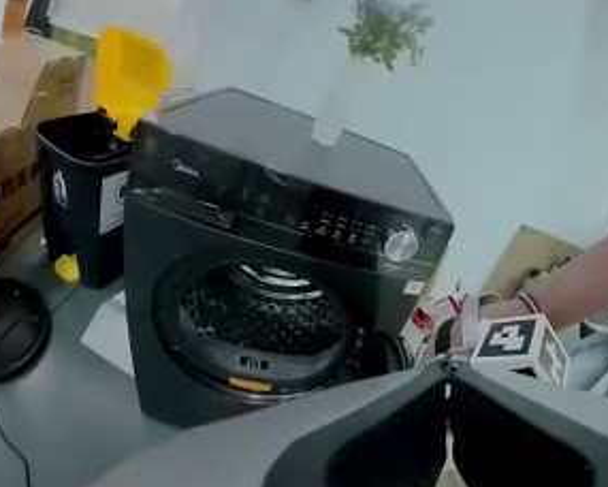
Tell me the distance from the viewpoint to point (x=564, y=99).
39.3 inches.
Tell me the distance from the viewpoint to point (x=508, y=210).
51.2 inches.
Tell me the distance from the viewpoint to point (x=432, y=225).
22.0 inches.
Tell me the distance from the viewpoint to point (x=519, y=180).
48.0 inches.
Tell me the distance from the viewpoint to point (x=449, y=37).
38.1 inches.
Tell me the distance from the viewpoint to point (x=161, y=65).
42.0 inches.
